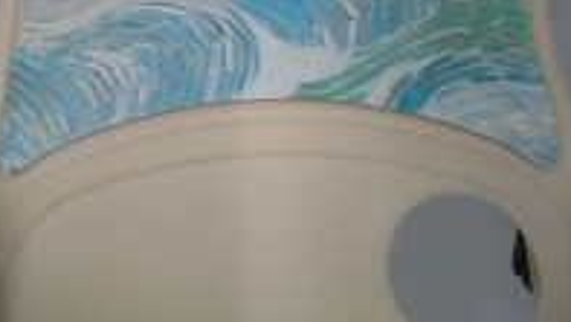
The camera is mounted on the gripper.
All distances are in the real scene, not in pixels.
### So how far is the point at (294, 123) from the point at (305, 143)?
0.1 inches

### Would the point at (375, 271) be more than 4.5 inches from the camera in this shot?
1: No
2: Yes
1

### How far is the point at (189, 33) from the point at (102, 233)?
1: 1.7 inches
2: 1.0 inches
2

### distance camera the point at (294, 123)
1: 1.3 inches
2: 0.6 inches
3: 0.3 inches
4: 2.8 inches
4

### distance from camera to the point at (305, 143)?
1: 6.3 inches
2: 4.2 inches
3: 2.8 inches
3

